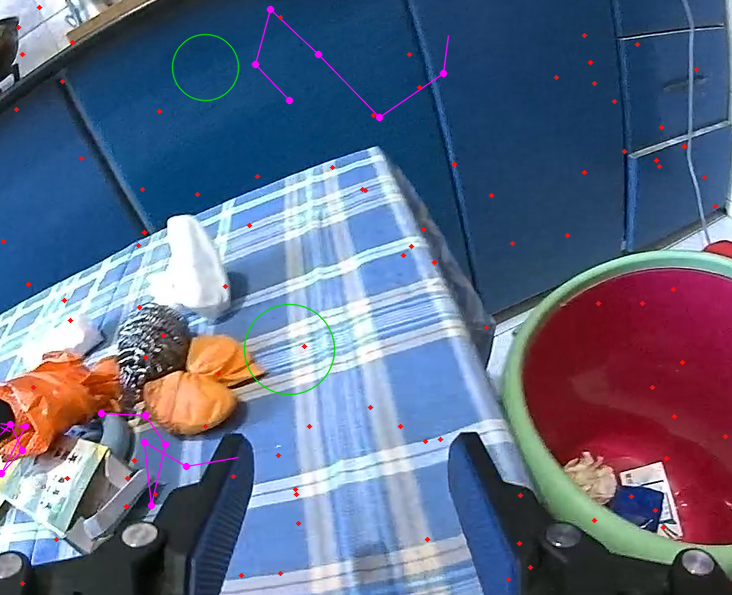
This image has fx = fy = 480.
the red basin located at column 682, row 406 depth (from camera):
366 millimeters
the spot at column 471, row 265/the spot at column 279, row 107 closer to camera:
the spot at column 279, row 107
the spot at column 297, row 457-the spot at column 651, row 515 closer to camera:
the spot at column 297, row 457
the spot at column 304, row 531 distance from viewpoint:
181 millimeters
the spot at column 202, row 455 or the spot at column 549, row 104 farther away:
the spot at column 549, row 104
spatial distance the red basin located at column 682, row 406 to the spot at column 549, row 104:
541 millimeters
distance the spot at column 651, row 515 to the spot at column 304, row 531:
357 millimeters
